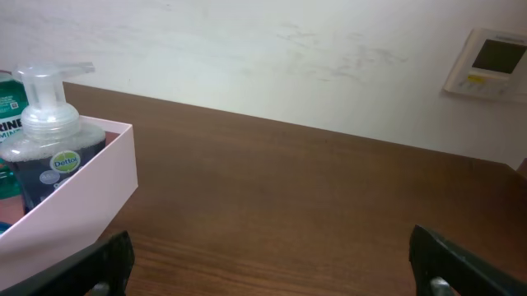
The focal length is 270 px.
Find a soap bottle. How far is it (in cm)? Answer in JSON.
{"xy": [46, 151], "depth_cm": 23.6}
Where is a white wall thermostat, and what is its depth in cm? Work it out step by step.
Pixel: (489, 70)
Opposite edges: (482, 96), (493, 30)
Span in the image = sqrt((493 - 482)**2 + (96 - 30)**2) = 67 px
Actual span ~ 13.2 cm
Distance = focal length * actual span / span in the image = 270 * 13.2 / 67 = 53.2 cm
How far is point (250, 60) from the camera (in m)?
0.585
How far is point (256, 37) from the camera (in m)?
0.562
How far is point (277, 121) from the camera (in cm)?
63.8
